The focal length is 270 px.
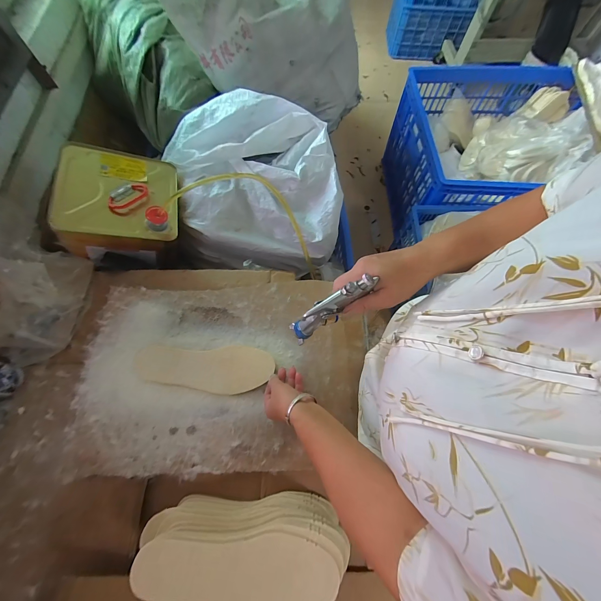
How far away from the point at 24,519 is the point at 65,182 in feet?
2.10

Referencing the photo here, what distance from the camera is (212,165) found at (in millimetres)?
701

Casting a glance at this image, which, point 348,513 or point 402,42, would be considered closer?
point 348,513

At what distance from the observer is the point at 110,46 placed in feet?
2.76

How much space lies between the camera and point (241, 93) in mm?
726

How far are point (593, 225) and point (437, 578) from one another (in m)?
0.29

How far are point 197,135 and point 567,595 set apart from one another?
3.009 feet

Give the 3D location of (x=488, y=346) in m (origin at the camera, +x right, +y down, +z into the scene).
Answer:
(0.159, 0.039, 0.226)

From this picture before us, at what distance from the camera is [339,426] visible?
0.39 m

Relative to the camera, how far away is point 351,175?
65.48 inches

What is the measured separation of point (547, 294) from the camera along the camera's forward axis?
201mm

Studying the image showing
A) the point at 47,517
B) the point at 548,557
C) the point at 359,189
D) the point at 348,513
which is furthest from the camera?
the point at 359,189

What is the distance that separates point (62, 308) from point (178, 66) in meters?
0.77

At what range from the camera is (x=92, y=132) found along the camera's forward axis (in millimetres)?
893

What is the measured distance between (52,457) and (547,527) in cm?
67.5

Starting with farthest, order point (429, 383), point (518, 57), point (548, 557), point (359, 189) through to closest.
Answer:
1. point (518, 57)
2. point (359, 189)
3. point (429, 383)
4. point (548, 557)

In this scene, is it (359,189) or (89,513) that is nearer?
(89,513)

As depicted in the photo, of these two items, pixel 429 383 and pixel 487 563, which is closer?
pixel 487 563

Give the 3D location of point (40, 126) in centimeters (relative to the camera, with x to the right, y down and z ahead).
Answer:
(-71.7, -47.9, 73.8)

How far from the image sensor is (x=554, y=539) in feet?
0.47

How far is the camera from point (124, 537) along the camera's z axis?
1.457 ft

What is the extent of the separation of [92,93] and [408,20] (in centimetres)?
223.1

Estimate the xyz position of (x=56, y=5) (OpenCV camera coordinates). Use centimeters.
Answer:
(-72.7, -88.0, 79.8)
